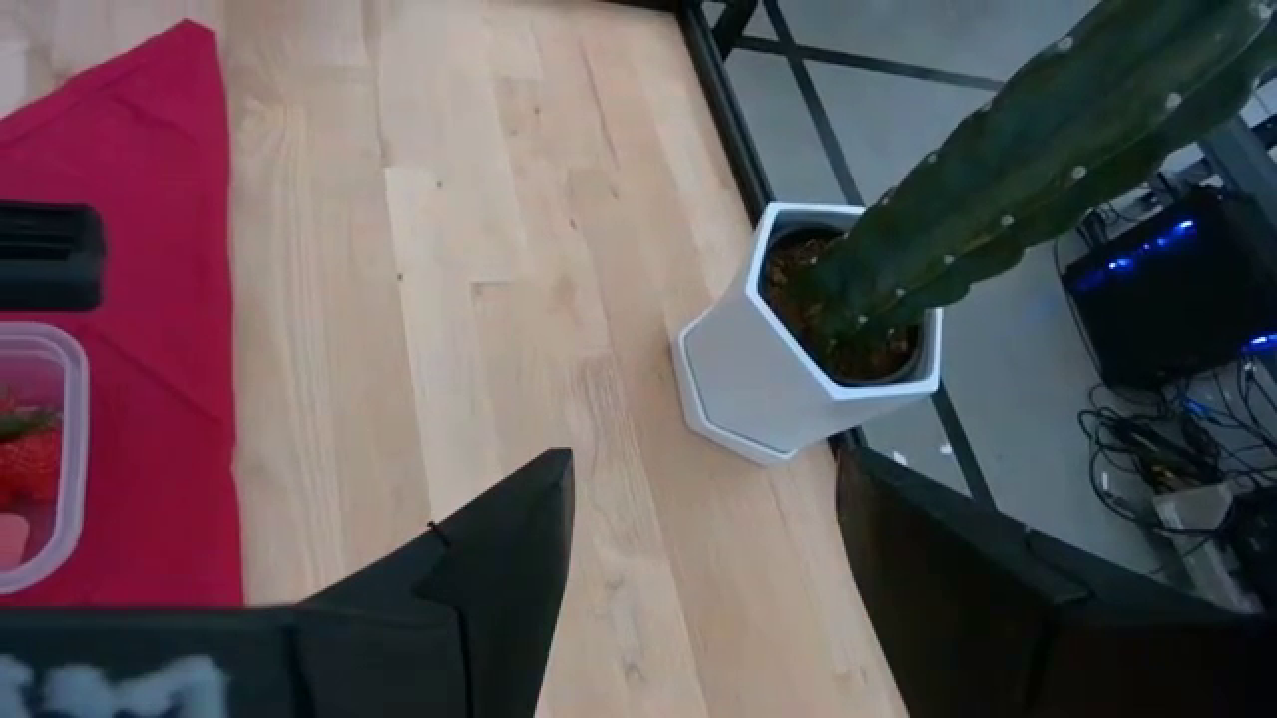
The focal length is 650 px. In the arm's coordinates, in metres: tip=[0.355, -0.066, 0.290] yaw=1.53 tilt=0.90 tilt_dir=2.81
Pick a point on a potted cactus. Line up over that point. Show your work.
Potted cactus: pixel (1000, 180)
Where the gripper would land: (475, 632)
Gap right in the picture ~ 0.165 m
Gap up in the picture ~ 0.162 m
Picture right, in the arm's axes = (cos(yaw), sin(yaw)) = (cos(1.53), sin(1.53)) = (0.041, 0.999)
Picture up, in the arm's axes = (-sin(yaw), cos(yaw)) = (-0.999, 0.041)
Move = gap right * picture right + gap up * picture up = 0.165 * (0.041, 0.999) + 0.162 * (-0.999, 0.041) = (-0.155, 0.171) m
New position = tip + move = (0.355, -0.066) + (-0.155, 0.171) = (0.200, 0.105) m
Length of the move = sqrt((-0.155)**2 + 0.171**2) = 0.231 m
Lined up before the move (within 0.02 m)? 0.231 >= 0.02, so no
